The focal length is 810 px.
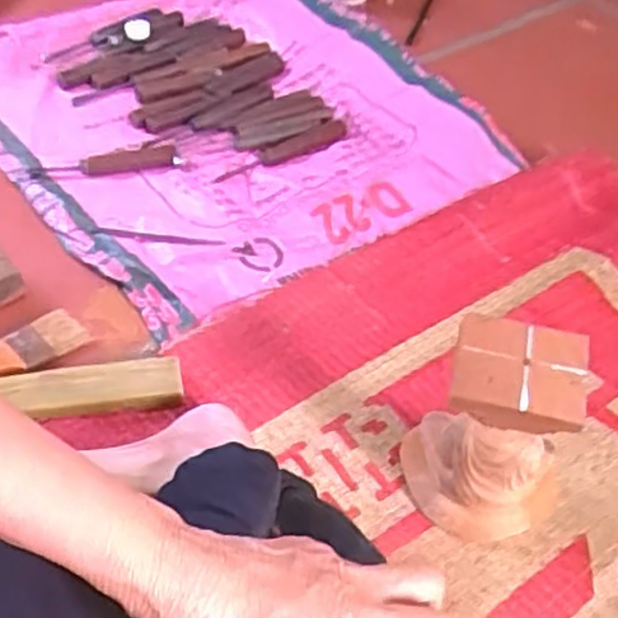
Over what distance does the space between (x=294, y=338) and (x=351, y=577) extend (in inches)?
15.78

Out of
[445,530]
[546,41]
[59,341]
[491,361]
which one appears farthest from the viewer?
[546,41]

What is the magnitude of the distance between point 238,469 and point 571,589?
258 millimetres

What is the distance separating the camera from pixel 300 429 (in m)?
0.66

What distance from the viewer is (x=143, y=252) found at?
0.80m

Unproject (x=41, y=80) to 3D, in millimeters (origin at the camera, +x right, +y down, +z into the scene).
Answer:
(-328, -273, 1029)

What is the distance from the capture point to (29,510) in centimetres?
29.3

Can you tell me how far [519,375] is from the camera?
486 millimetres

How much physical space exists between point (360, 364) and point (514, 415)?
240 millimetres

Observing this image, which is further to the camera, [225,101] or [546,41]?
[546,41]

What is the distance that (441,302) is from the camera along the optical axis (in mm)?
756

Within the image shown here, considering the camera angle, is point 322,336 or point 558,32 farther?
point 558,32

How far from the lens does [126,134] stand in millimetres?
959

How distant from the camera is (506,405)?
47.4 centimetres

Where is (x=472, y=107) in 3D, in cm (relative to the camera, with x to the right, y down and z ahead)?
(17.6, -21.3, 94.0)

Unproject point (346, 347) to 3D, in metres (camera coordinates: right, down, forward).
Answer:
(0.032, 0.036, 0.715)

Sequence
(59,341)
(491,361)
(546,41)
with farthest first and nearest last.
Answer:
(546,41) → (59,341) → (491,361)

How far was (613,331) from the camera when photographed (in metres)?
0.74

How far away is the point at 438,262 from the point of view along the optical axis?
79.2cm

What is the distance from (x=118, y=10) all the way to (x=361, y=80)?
33.9 centimetres

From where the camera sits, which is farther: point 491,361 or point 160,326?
point 160,326

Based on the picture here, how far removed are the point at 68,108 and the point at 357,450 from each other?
1.903 ft

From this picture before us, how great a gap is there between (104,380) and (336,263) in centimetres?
26.2
